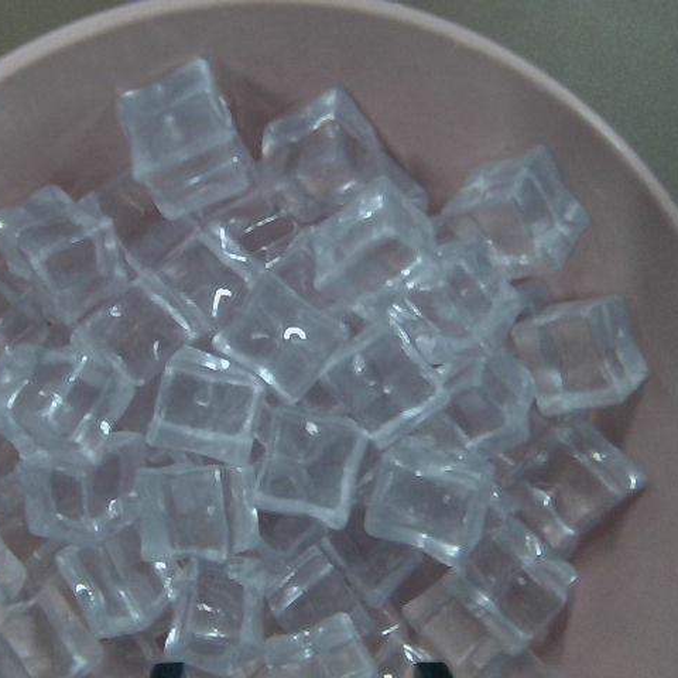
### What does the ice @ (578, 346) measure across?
0.025 meters

